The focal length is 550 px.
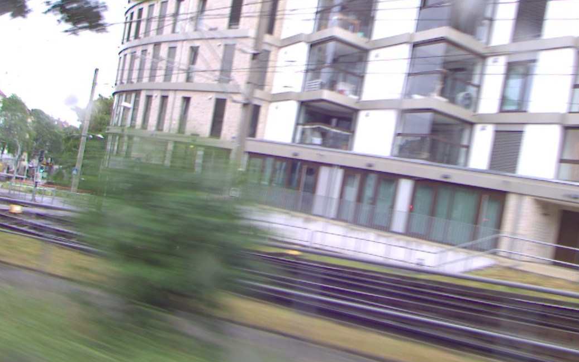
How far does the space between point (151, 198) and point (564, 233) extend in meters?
21.2

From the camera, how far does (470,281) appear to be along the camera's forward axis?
15559 millimetres

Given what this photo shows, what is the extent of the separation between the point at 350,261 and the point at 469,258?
458cm

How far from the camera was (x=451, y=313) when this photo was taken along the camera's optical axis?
986 centimetres

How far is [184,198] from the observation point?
122 inches

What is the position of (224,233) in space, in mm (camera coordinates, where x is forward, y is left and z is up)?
(3261, 374, -298)

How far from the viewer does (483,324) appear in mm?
8233

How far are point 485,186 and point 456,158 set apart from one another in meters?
4.67

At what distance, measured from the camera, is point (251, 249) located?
357 centimetres

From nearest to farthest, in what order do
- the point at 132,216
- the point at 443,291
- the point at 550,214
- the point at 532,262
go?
the point at 132,216, the point at 443,291, the point at 532,262, the point at 550,214

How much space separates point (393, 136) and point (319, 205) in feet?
14.9

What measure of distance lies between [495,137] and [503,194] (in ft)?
10.8

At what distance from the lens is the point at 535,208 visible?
66.9 feet

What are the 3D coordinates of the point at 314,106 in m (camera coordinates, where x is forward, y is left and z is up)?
(28.81, -1.33, 3.71)

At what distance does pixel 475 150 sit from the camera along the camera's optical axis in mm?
23982

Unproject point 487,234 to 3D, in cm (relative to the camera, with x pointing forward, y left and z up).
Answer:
(1916, -706, -184)

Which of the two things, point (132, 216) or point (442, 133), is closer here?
point (132, 216)

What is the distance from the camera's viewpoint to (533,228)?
20.4 m

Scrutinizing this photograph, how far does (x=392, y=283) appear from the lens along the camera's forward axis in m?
13.4

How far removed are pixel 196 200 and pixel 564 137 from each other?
20963 millimetres

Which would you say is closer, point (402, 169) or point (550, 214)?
point (550, 214)

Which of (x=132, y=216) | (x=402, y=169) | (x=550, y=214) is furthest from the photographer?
(x=402, y=169)
